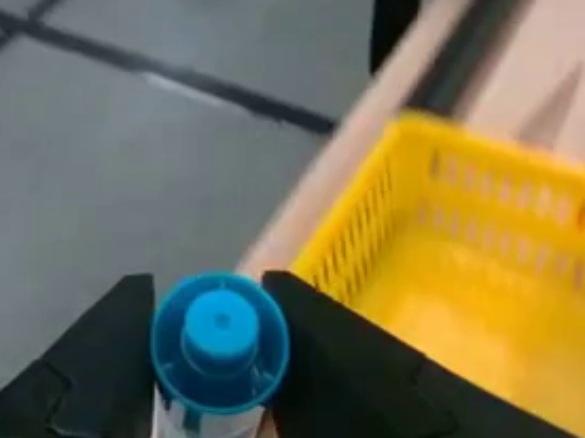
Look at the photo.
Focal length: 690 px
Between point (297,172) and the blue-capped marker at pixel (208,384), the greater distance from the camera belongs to point (297,172).
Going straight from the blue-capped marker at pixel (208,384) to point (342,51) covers 5.8 ft.
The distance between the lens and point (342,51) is 5.9 ft.
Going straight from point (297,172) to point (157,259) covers 1.2 ft.
